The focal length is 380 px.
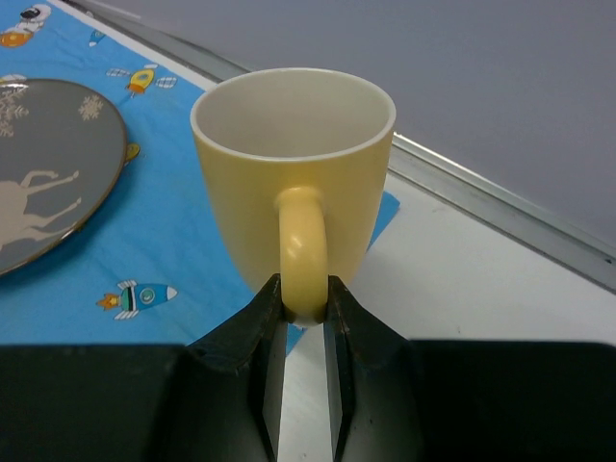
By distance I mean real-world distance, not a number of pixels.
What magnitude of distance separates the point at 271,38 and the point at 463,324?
29.4cm

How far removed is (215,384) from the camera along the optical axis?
0.045 m

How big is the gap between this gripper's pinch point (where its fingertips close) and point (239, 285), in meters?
0.136

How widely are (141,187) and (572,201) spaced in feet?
1.125

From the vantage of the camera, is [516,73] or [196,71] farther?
[196,71]

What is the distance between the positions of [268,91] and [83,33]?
0.385 metres

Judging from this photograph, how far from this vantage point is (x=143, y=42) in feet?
1.389

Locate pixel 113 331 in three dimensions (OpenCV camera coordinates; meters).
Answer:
(-0.131, 0.070, 0.257)

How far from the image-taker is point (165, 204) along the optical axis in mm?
309

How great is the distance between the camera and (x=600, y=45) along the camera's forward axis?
20.4cm

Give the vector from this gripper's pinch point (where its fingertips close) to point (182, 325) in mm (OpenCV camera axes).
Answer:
(-84, 45, 110)

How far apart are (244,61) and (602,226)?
0.355 metres

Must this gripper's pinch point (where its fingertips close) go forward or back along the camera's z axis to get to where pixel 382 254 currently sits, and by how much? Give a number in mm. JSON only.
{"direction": "forward", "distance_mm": 141}

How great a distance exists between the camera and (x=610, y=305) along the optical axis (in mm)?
270

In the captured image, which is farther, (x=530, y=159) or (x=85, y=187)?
(x=85, y=187)

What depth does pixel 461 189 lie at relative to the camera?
322 millimetres

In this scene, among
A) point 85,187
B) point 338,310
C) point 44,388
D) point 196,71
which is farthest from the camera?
point 196,71

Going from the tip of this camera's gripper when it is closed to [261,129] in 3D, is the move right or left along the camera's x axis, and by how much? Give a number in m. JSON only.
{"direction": "left", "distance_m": 0.020}

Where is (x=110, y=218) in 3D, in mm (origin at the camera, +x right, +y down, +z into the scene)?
(-156, -9, 302)

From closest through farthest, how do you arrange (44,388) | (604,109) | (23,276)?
1. (44,388)
2. (604,109)
3. (23,276)

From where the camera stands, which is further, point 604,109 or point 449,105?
point 449,105

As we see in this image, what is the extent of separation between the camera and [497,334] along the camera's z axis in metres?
0.259

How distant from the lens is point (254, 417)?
6.3 centimetres

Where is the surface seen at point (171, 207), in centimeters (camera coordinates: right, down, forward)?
(-10.8, -1.8, 30.8)

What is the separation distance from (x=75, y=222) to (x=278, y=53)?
23.2 cm

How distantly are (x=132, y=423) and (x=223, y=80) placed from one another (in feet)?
1.324

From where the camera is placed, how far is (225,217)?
0.486ft
